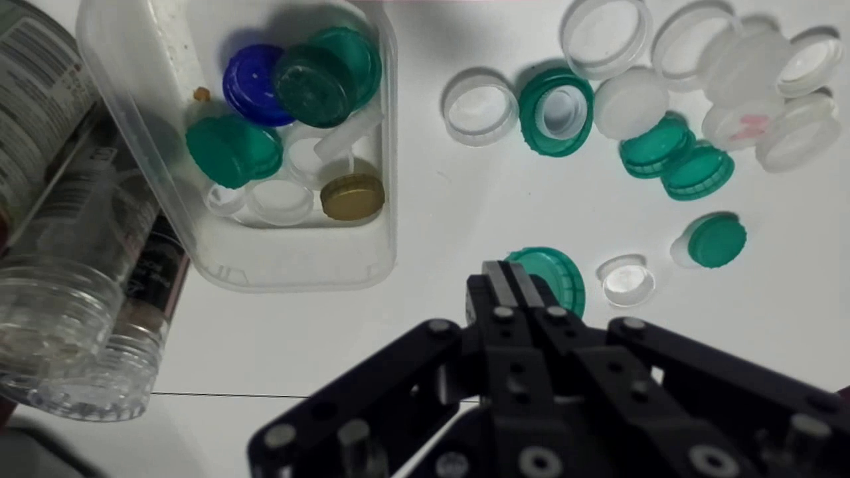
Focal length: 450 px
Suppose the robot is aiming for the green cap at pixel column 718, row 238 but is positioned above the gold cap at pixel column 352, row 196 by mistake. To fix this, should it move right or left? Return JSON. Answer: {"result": "right"}
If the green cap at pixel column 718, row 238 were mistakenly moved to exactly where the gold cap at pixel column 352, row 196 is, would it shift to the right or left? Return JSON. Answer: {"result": "left"}
